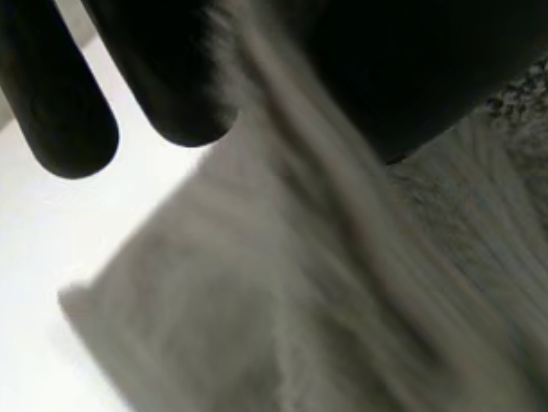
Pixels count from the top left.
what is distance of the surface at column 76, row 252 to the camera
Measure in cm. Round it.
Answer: I'd estimate 43 cm.
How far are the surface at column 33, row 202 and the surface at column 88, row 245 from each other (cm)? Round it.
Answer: The distance is about 12 cm.
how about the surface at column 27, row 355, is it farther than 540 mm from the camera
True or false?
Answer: false
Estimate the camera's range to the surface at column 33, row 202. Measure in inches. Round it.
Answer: Roughly 20 in.
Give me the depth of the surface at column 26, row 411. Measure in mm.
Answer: The camera is 356 mm from the surface at column 26, row 411.
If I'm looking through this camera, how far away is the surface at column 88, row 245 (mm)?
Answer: 425 mm from the camera.
